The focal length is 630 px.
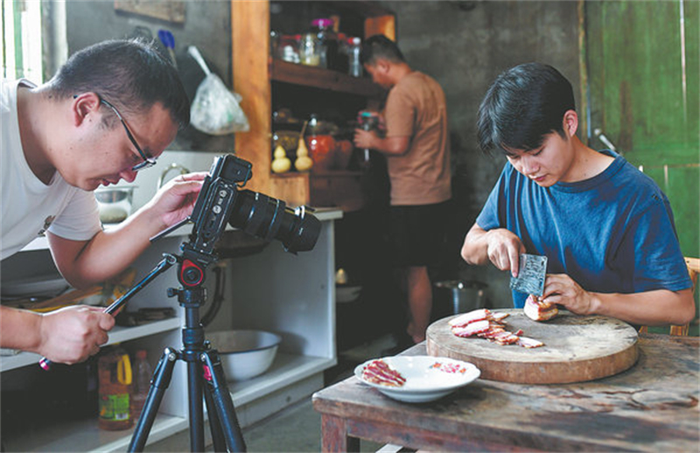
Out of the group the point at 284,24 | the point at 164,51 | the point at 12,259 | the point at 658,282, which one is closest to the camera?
the point at 658,282

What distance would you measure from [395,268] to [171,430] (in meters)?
1.96

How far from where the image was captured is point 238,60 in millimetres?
3326

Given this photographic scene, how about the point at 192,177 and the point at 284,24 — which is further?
the point at 284,24

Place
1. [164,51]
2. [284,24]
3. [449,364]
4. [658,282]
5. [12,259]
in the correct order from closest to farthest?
[449,364] < [658,282] < [12,259] < [164,51] < [284,24]

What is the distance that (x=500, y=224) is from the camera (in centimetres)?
179

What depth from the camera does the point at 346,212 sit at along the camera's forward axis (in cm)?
381

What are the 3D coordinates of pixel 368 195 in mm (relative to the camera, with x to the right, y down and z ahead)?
(116, -191, 3873)

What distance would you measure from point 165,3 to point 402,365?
2.55 m

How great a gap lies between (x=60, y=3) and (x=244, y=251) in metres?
1.30

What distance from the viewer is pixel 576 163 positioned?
161 centimetres

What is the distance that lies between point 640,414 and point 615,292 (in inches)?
28.0

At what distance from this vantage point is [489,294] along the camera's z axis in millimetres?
4570

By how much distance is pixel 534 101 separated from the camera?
1446mm

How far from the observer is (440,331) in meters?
1.32

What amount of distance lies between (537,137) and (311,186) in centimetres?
193

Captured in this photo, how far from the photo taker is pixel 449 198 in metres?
3.84

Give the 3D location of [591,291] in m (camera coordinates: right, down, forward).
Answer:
(0.62, 0.17, 1.61)

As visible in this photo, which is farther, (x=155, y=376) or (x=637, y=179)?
(x=637, y=179)

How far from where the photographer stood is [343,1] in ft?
13.3

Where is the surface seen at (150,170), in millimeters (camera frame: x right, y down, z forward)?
(-927, -259, 2926)

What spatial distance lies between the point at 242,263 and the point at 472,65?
7.54 feet

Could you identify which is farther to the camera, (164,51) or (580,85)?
(580,85)
